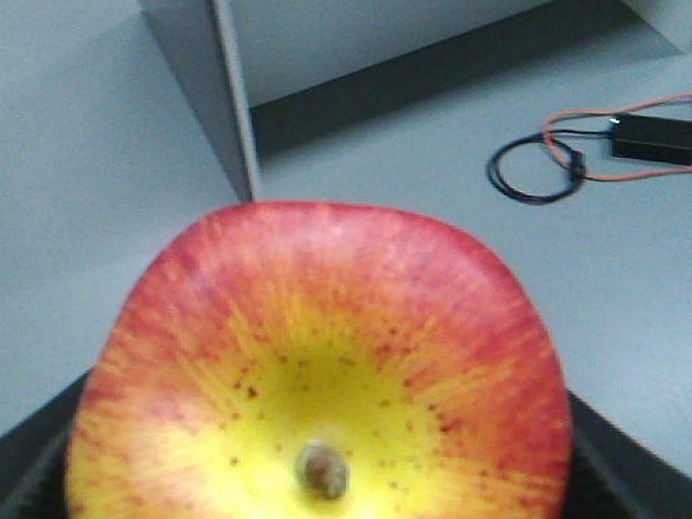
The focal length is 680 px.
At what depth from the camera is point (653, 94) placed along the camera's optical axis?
1.60 m

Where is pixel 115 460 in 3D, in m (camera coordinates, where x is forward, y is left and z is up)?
(0.078, 0.026, -0.023)

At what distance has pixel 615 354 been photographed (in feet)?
4.06

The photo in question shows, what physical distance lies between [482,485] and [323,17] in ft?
4.87

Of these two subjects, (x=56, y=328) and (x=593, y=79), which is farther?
(x=593, y=79)

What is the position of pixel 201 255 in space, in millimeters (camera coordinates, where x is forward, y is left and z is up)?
(91, 19, 1)

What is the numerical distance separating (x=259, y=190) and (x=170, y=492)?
127.2 centimetres

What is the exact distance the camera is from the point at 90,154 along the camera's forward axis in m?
1.52

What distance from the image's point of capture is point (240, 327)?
8.6cm

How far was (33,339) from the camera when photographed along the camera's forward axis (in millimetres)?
1266

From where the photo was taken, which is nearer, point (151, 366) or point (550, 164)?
point (151, 366)

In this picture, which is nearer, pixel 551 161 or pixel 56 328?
pixel 56 328

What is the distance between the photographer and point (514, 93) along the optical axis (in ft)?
5.23

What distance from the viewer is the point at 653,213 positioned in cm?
141.0

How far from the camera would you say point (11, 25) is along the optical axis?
1.76 metres

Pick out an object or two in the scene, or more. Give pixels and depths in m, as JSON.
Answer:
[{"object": "apple", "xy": [320, 400], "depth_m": 0.086}]

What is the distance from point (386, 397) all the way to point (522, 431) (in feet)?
0.06

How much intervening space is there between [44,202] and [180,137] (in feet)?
1.06
